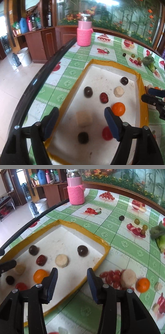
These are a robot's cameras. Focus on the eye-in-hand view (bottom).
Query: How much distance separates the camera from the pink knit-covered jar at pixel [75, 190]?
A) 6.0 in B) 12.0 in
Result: B
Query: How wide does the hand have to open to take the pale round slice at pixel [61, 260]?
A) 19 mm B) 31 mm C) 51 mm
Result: B
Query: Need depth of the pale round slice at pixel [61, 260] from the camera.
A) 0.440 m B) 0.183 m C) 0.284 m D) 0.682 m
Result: B
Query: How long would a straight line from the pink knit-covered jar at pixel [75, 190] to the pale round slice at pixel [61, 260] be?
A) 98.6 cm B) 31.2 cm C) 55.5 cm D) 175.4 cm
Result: B
